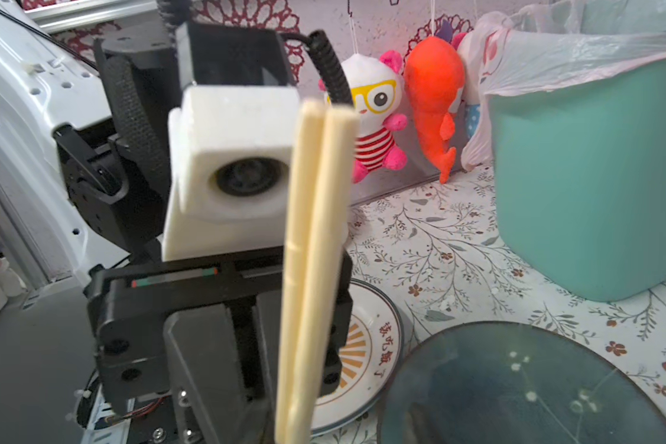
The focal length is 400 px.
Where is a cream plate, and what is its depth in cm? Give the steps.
Pixel: (370, 352)
Edges: (345, 423), (382, 293)
Apparent span = sqrt((382 - 345)^2 + (423 - 293)^2) = 135 px
Physical span: about 14.5 cm
Distance = focal length * physical span / apparent span = 400 * 14.5 / 135 = 43.0 cm
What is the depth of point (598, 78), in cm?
30.9
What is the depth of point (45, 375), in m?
0.49
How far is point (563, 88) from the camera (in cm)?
34.4
